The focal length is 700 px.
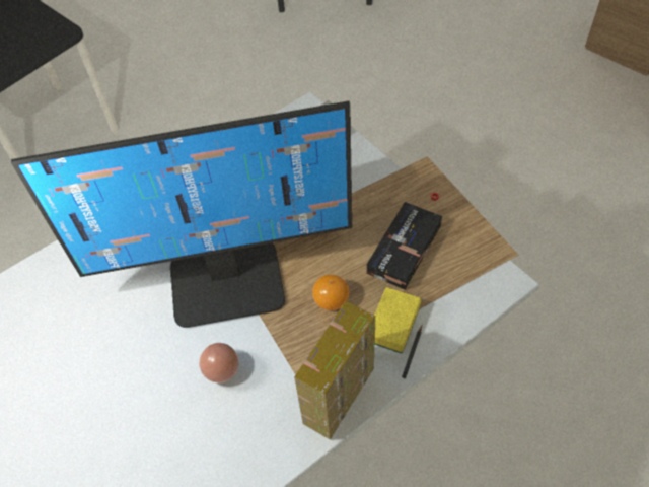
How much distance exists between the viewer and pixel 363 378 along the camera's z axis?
1.248 metres

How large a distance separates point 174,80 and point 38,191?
1835mm

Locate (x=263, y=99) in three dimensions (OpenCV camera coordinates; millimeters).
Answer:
(-239, -560, 2737)

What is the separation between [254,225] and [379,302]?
0.919ft

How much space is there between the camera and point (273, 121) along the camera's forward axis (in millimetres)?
1070

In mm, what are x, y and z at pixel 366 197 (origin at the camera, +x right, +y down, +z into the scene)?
(91, -100, 1523)

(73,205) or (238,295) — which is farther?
(238,295)

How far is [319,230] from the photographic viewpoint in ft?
4.323

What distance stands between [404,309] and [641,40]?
1.873 metres

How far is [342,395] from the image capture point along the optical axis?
1156 millimetres

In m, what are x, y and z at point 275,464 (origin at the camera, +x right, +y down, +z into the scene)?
(-0.084, 0.376, 1.198)

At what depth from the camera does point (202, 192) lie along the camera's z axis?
116.7cm

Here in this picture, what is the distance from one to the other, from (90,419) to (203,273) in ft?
1.148

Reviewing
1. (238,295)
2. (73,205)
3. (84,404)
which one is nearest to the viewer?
(73,205)

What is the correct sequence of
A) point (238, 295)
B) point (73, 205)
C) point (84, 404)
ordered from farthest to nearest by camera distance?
point (238, 295)
point (84, 404)
point (73, 205)

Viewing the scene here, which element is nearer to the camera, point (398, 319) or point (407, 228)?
point (398, 319)

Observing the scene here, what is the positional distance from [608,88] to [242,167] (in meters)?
2.013

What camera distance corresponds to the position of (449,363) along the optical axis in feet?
6.770

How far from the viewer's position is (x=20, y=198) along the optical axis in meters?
2.501

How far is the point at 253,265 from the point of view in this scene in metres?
1.421

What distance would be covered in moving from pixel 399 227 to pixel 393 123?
1.281 meters

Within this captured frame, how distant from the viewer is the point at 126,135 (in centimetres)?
265.9

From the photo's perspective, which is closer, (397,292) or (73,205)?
(73,205)
